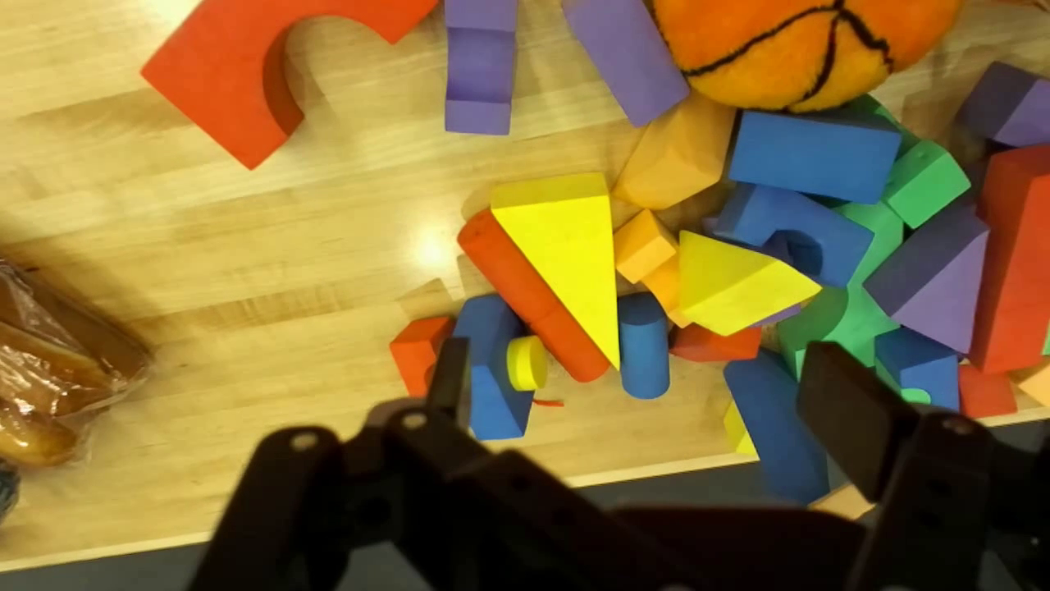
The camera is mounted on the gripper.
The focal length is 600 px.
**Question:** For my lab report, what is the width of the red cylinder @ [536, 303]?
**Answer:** Approx. 0.031 m.

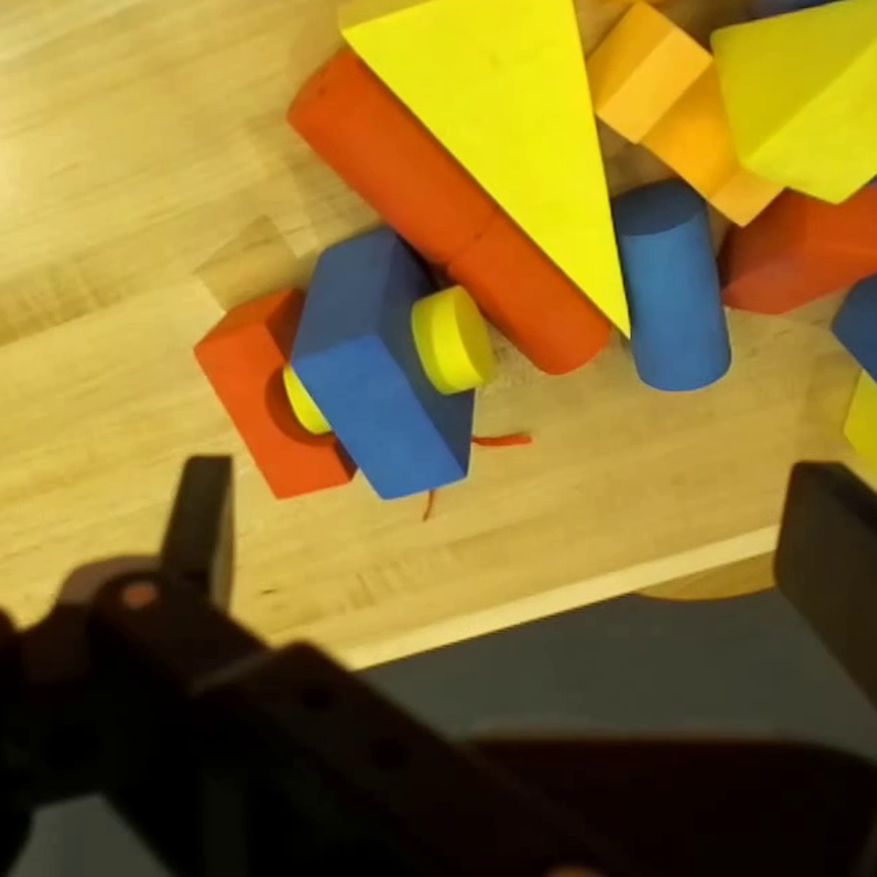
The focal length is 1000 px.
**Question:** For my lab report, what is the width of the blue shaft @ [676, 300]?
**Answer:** Approx. 0.034 m.

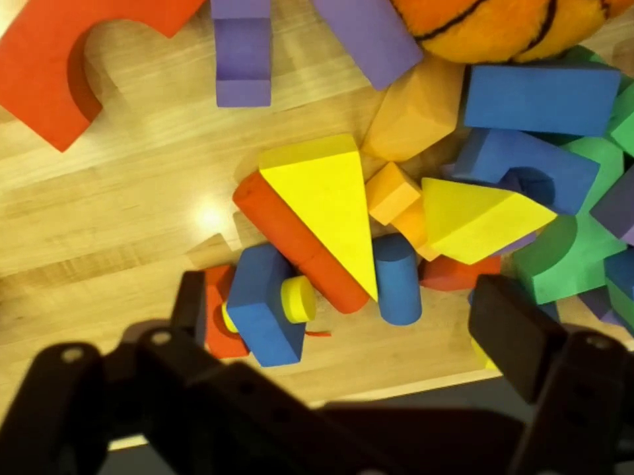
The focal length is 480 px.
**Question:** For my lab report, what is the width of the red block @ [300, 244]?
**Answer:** Approx. 0.031 m.

